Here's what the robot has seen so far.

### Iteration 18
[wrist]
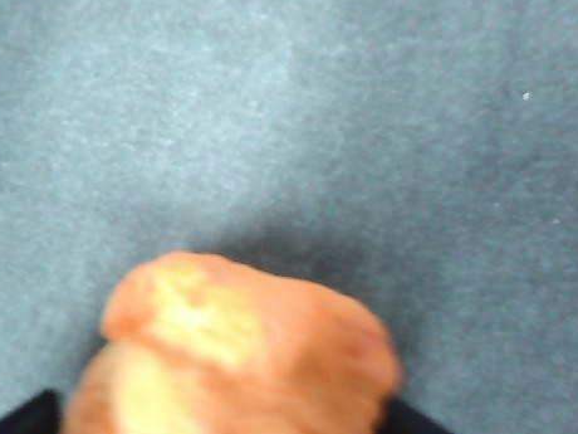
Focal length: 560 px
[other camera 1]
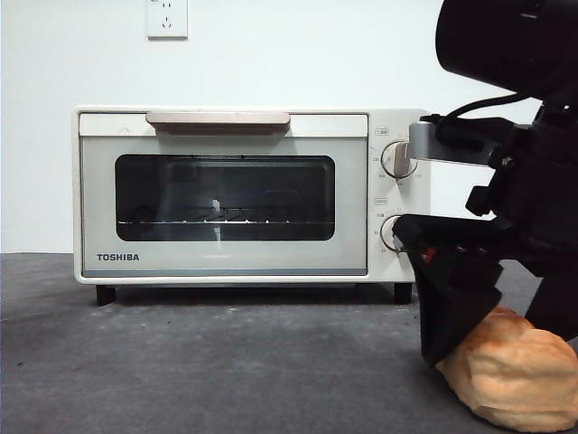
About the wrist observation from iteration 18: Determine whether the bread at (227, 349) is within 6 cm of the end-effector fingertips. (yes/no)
Yes.

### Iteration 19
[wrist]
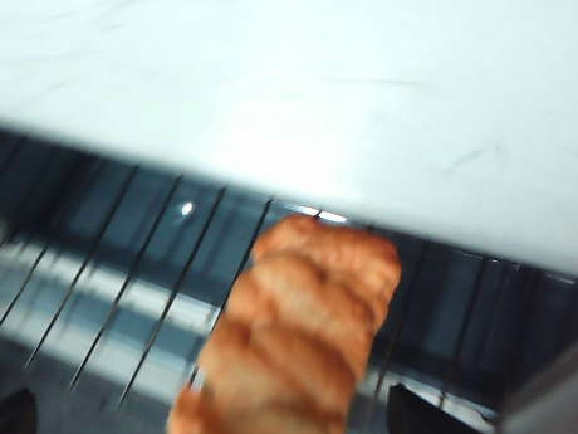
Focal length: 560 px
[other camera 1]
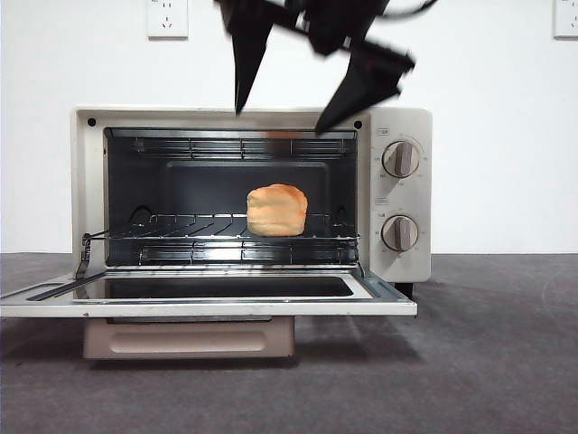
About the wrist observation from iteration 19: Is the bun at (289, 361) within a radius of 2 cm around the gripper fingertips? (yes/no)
No.
